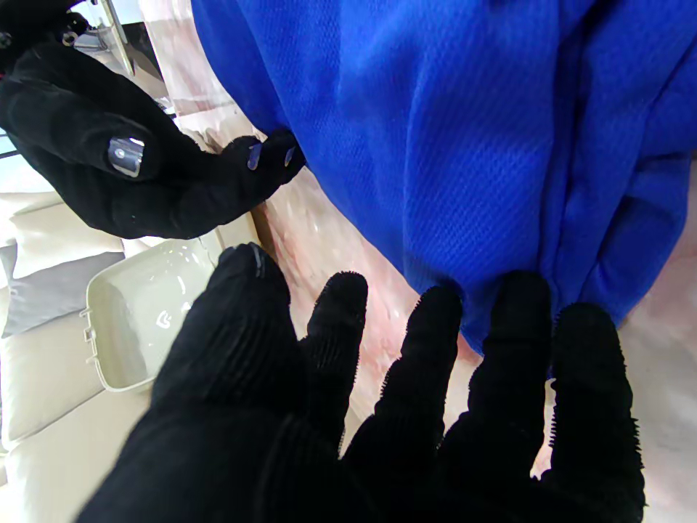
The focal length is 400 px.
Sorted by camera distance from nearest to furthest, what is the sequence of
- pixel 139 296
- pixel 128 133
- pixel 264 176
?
pixel 128 133, pixel 264 176, pixel 139 296

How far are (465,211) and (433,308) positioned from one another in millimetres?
42

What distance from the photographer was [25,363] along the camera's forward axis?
587 mm

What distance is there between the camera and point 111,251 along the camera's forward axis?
0.795 m

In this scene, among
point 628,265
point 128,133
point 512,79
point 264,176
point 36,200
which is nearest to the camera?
point 512,79

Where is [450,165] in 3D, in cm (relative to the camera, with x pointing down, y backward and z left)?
(-2.5, -10.4, -2.7)

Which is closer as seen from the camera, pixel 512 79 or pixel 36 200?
pixel 512 79

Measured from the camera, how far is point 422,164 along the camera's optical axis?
10.6 centimetres

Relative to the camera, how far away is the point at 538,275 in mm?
119

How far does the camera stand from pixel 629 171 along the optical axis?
9.8 cm

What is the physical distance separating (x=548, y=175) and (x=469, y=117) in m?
0.027

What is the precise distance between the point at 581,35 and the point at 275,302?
88 millimetres

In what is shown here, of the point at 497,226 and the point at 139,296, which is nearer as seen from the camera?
the point at 497,226

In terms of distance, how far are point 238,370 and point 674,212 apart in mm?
111

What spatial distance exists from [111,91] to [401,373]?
0.202 m

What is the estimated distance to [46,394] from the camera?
54.8 centimetres

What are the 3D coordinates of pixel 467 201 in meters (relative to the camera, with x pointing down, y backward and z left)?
(-0.016, -0.107, -0.032)

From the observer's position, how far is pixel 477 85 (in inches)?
3.53

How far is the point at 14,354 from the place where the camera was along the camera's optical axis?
60.0 cm

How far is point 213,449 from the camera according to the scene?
48 mm

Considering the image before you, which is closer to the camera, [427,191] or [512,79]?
[512,79]

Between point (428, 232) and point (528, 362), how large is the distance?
48mm

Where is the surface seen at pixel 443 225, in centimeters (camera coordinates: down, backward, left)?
(-1.0, -11.5, -2.8)
